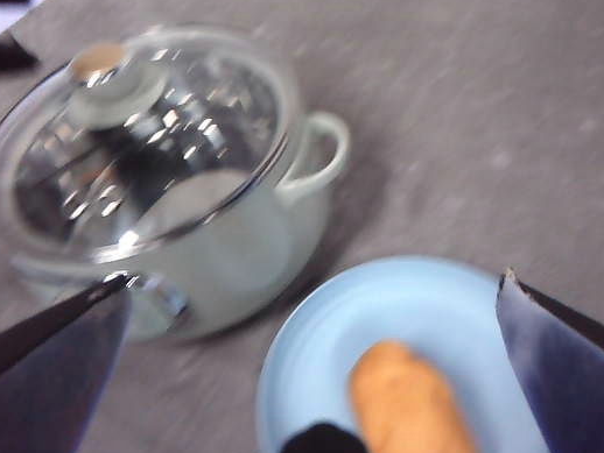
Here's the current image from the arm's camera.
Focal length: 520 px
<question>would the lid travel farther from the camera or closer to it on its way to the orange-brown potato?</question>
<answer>closer</answer>
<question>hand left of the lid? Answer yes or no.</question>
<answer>no</answer>
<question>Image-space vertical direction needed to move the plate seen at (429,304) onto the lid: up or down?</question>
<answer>up</answer>
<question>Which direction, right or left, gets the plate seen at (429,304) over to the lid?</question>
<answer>left</answer>
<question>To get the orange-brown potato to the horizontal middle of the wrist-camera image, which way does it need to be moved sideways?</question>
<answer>left</answer>
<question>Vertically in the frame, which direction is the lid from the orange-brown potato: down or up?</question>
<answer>up</answer>
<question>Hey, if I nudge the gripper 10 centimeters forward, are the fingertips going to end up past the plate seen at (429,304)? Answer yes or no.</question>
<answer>no</answer>
